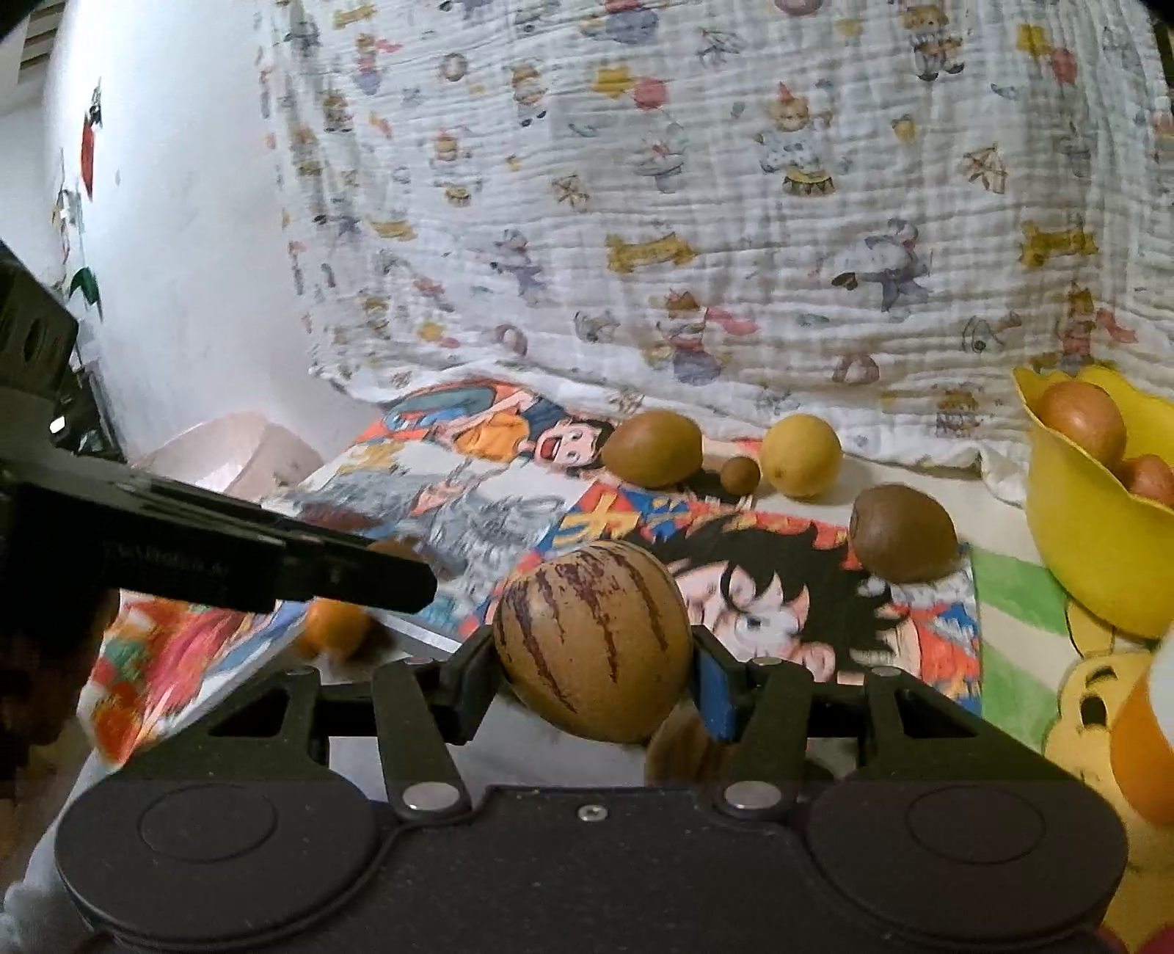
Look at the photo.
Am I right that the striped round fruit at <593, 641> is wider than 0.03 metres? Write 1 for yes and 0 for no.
1
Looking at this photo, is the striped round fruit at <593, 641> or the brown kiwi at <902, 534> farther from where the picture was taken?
the brown kiwi
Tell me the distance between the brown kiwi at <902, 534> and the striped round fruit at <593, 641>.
approx. 8.7 inches
